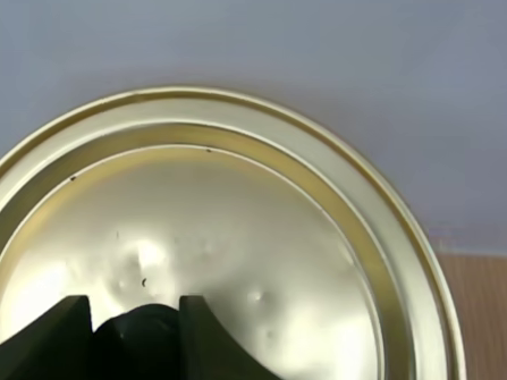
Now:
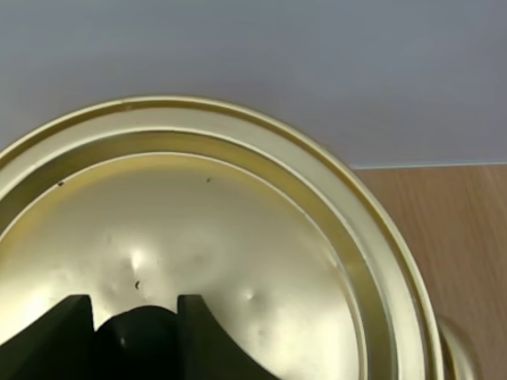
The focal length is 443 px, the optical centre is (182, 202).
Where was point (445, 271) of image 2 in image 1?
out of view
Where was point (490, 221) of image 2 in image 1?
out of view
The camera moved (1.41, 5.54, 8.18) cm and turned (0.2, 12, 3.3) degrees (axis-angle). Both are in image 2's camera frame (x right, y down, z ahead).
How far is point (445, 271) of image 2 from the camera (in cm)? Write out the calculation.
Same point in image 1: out of view, so can't triangulate
Depth by eye ≈ 22.5 cm
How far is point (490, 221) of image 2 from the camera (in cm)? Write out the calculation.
Same point in image 1: out of view, so can't triangulate
Depth by eye ≈ 23.1 cm
